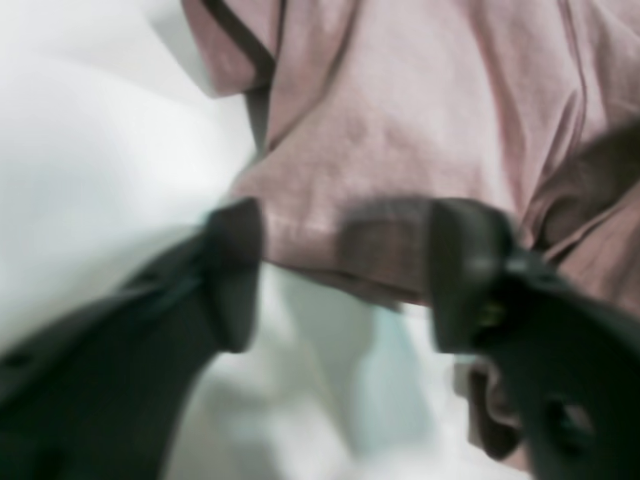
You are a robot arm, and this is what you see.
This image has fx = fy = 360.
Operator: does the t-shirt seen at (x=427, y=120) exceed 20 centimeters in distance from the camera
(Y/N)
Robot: N
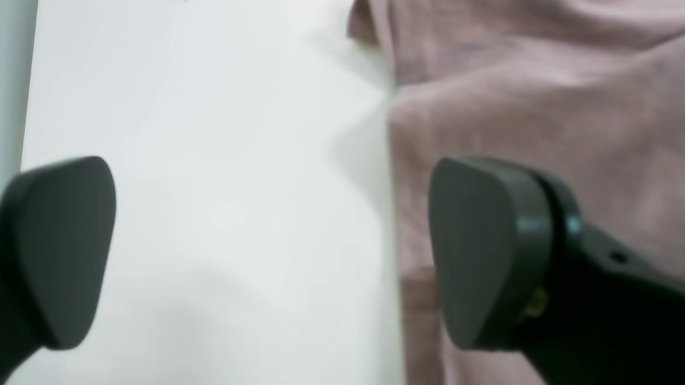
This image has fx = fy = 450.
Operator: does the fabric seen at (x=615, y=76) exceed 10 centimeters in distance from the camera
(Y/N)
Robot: Y
